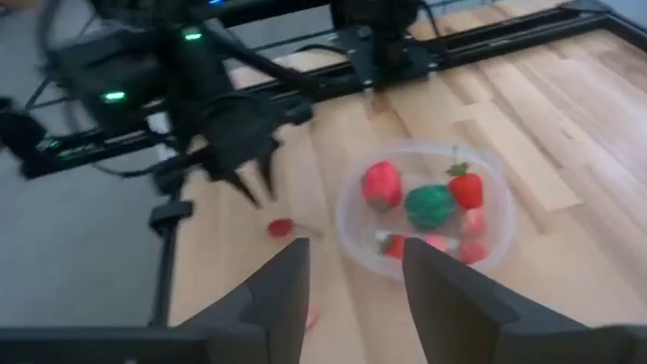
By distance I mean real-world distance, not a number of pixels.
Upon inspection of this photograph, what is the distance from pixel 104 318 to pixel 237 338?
1650 mm

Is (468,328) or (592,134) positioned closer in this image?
(468,328)

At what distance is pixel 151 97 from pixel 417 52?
0.435m

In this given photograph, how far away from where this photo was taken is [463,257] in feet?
1.158

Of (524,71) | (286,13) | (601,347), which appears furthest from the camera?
(286,13)

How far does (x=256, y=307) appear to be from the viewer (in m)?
0.063

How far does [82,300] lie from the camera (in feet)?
4.724

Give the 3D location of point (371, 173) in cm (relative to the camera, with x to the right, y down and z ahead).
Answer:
(5.4, -0.9, 40.0)

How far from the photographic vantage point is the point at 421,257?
89mm

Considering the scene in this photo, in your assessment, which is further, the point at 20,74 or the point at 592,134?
the point at 20,74

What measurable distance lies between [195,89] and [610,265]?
1.383 feet

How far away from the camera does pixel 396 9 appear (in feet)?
1.655

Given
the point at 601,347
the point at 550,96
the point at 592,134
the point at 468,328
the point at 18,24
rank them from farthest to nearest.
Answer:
1. the point at 18,24
2. the point at 550,96
3. the point at 592,134
4. the point at 468,328
5. the point at 601,347

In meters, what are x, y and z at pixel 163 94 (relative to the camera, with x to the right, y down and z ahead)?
(-0.140, -0.077, 0.311)

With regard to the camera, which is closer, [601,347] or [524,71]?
[601,347]

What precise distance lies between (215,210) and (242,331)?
1.442ft

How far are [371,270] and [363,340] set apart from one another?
0.072m

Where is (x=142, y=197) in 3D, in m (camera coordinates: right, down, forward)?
(-0.918, 0.081, 1.793)

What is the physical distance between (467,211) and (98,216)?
1.888 meters

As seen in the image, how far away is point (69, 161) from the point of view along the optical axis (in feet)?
1.918

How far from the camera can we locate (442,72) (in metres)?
0.586

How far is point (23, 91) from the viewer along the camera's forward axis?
107.00 inches

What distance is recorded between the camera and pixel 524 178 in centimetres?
41.5
